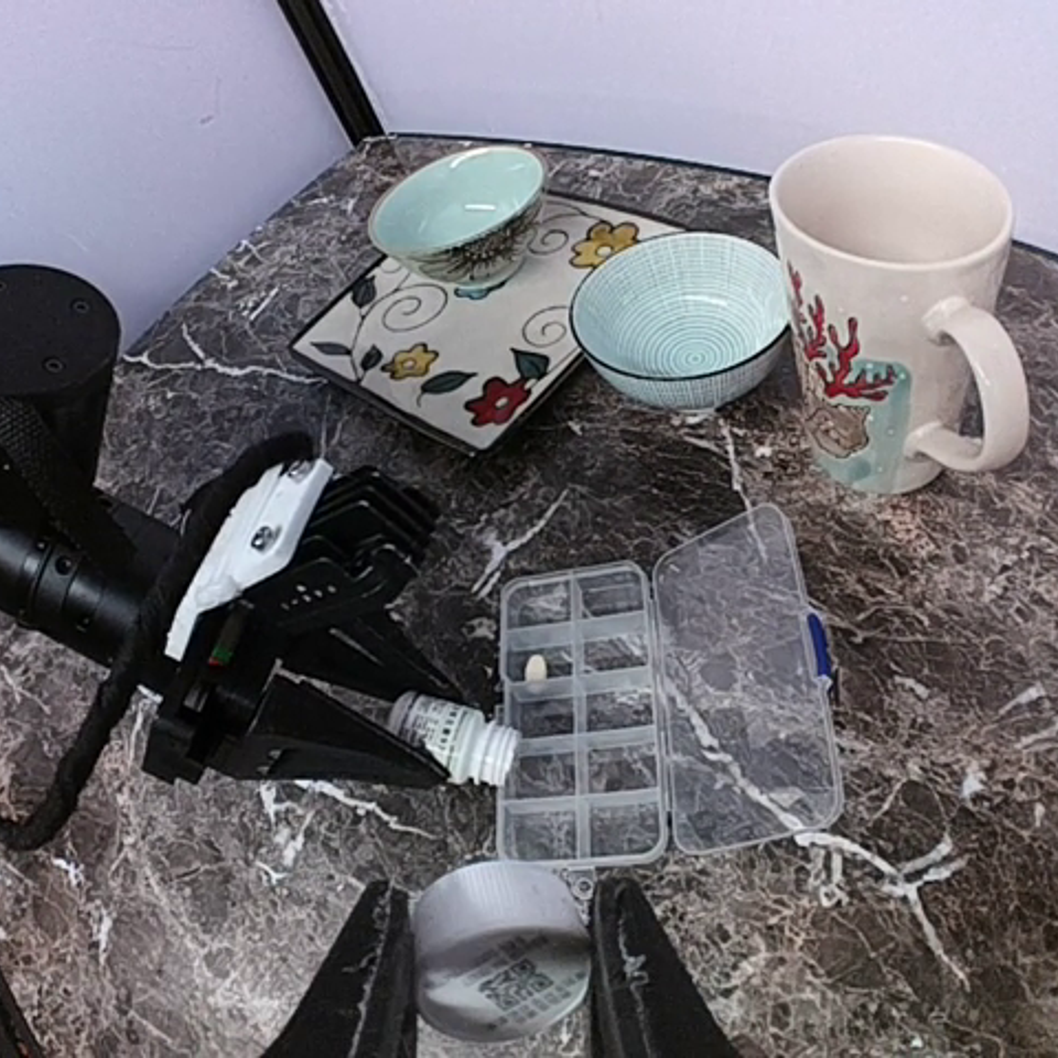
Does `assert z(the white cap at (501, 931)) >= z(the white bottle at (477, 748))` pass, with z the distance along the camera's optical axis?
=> no
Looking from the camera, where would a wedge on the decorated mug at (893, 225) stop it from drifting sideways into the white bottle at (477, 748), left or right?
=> left
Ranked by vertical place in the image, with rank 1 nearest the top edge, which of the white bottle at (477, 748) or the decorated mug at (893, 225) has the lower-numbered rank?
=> the decorated mug
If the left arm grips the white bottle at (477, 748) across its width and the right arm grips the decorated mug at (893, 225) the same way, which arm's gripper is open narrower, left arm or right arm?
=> left arm
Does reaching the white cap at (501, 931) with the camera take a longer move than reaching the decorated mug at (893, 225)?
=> no
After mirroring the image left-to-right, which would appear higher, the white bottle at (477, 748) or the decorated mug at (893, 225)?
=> the decorated mug
